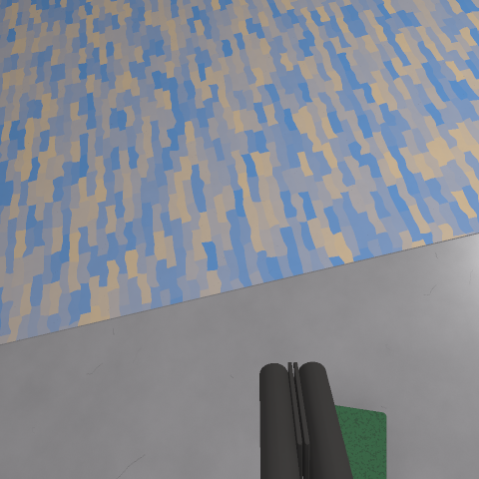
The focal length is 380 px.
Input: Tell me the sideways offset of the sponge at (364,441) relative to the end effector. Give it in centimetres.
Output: right 7.2
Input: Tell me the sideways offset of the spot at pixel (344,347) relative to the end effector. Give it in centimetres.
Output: right 7.1
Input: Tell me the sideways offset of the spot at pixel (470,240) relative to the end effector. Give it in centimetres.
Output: right 21.1
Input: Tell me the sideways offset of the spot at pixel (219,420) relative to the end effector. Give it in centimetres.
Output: left 4.9
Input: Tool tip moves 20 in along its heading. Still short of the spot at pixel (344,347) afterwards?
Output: no
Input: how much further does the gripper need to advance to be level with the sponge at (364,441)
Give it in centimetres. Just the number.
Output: 10.4
